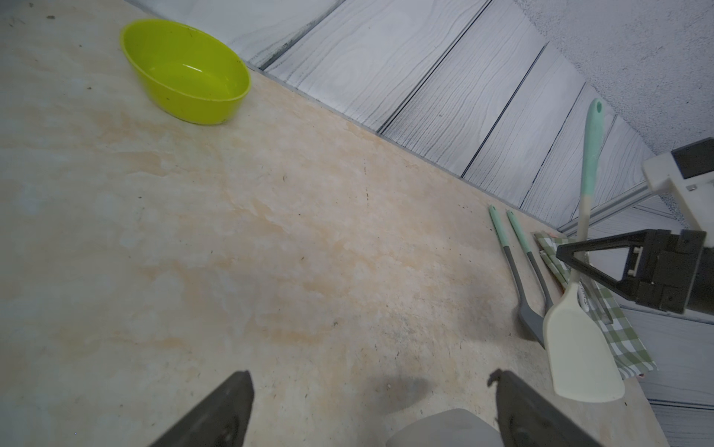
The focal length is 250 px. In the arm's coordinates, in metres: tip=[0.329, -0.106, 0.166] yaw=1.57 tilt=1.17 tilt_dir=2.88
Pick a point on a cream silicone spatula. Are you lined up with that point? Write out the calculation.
Cream silicone spatula: at (584, 370)
Where the gripper would land if it went straight down: (269, 406)
Offset right in the picture ≈ 0.293 m
Offset up in the picture ≈ 0.032 m
Picture right, in the arm's axes = (cos(yaw), sin(yaw)) = (cos(1.57), sin(1.57)) = (0.001, 1.000)
Picture up, in the arm's axes = (-sin(yaw), cos(yaw)) = (-1.000, 0.001)
Move = offset right * picture right + offset up * picture up = 0.293 * (0.001, 1.000) + 0.032 * (-1.000, 0.001) = (-0.032, 0.293) m
New position = tip + move = (0.329, -0.106) + (-0.032, 0.293) = (0.297, 0.187) m
Distance to move = sqrt((-0.032)^2 + 0.293^2) = 0.295 m
Lined up (within 0.02 m)? 0.295 >= 0.02, so no
